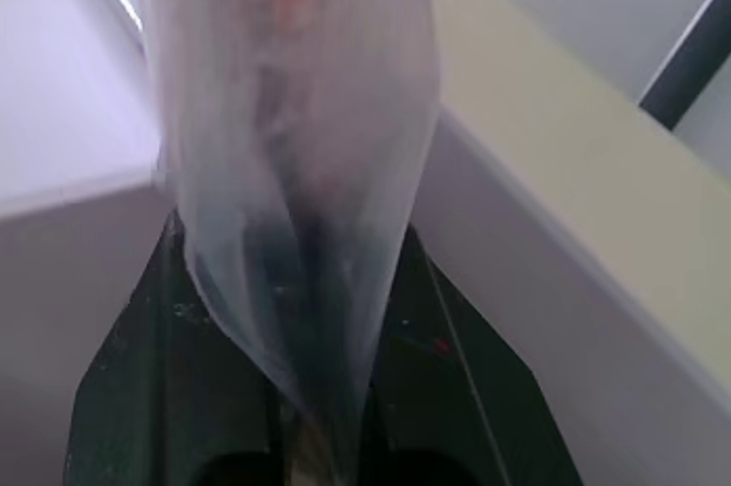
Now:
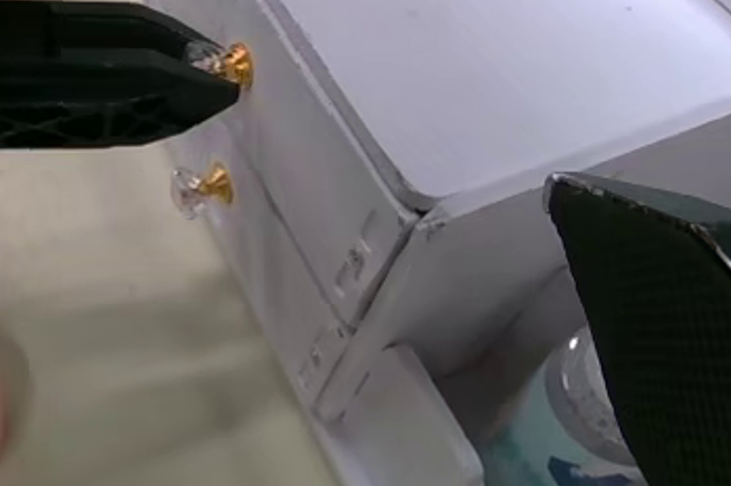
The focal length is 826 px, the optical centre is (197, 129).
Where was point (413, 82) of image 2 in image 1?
out of view
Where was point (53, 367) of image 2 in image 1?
out of view
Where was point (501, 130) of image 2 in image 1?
out of view
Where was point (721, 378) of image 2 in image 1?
on the gripper
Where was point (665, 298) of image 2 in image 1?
on the gripper
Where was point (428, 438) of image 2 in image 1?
out of view
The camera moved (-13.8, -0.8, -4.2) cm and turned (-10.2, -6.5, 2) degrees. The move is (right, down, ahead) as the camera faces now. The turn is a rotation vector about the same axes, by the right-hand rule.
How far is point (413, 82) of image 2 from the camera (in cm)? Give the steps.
In image 1: out of view, so can't triangulate
Estimated depth ≈ 20.1 cm
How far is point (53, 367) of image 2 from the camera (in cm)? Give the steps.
In image 1: out of view, so can't triangulate
Estimated depth ≈ 26.5 cm
